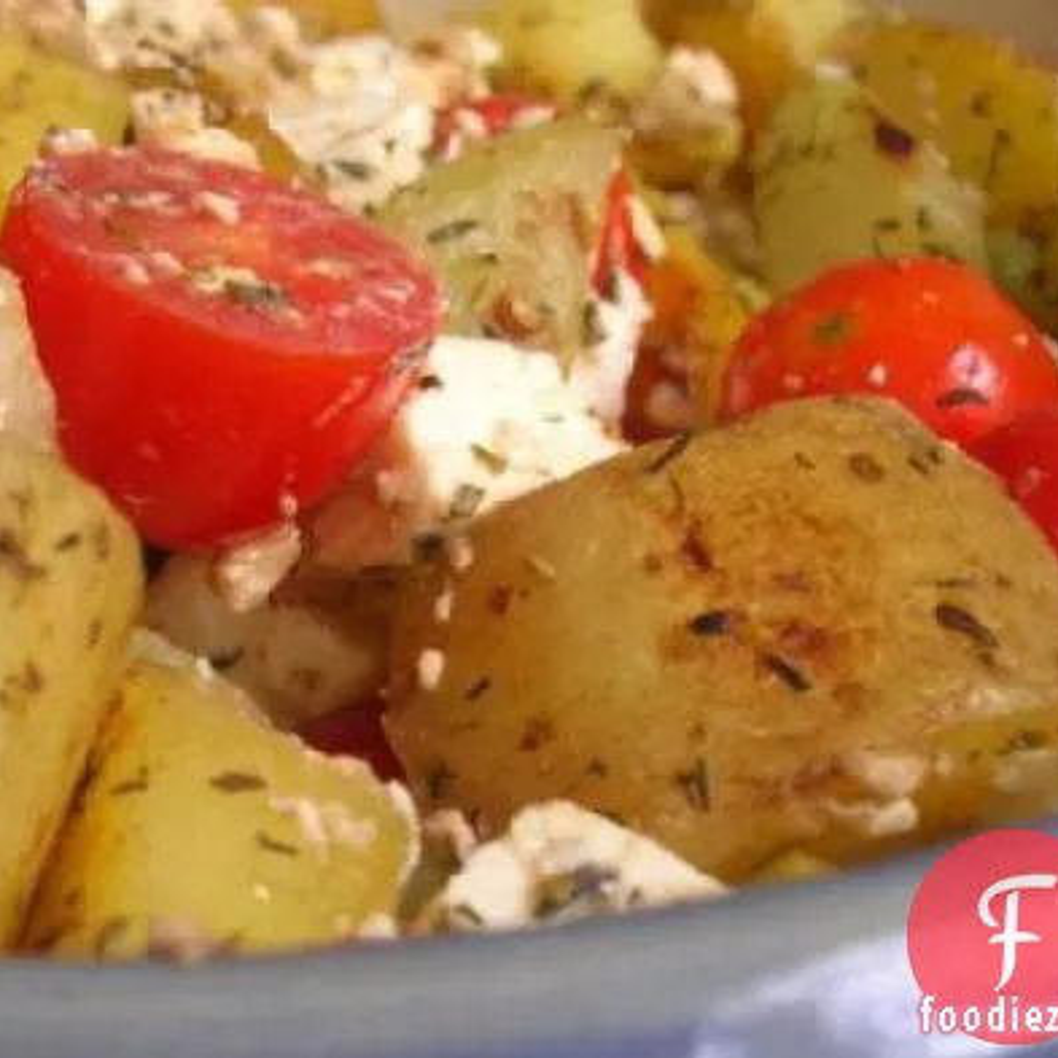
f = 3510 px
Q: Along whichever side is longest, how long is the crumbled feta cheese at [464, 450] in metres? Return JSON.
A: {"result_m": 0.025}
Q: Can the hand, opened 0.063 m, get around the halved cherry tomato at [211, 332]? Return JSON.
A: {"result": true}
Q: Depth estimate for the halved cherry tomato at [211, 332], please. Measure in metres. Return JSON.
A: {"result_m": 0.211}
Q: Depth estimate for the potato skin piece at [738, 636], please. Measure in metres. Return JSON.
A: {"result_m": 0.202}
